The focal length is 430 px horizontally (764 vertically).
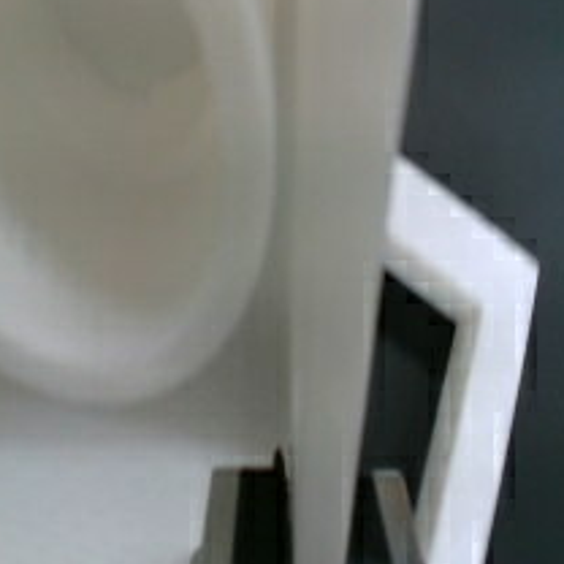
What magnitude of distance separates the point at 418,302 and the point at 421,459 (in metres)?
0.043

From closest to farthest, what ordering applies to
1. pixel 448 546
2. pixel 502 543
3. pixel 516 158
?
1. pixel 448 546
2. pixel 502 543
3. pixel 516 158

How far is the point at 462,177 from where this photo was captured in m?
0.220

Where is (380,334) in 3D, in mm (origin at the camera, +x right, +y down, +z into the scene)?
(49, 15, 212)

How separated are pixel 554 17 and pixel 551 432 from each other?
0.123 metres

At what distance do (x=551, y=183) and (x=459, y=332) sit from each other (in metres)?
0.068

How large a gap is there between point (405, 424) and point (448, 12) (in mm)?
126

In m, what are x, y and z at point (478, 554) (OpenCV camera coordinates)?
(0.079, 0.062, 0.174)

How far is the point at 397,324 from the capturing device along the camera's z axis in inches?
8.34

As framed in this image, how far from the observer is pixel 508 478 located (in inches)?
8.00

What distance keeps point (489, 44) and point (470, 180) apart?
4.5 centimetres

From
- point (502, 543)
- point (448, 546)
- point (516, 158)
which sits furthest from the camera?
point (516, 158)

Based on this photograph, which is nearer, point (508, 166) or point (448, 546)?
point (448, 546)

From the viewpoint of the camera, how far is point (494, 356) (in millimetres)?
184

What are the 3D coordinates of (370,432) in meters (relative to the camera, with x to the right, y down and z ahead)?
(0.042, 0.041, 0.207)

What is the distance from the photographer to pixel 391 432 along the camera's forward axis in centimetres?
20.7

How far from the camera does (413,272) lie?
0.203 m

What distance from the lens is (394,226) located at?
0.625ft

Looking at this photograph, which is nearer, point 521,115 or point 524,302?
point 524,302

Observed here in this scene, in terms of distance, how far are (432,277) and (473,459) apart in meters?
0.047

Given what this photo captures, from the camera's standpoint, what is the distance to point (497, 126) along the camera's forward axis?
0.222 metres

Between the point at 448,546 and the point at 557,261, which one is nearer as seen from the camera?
the point at 448,546

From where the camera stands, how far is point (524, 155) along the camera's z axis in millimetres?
220
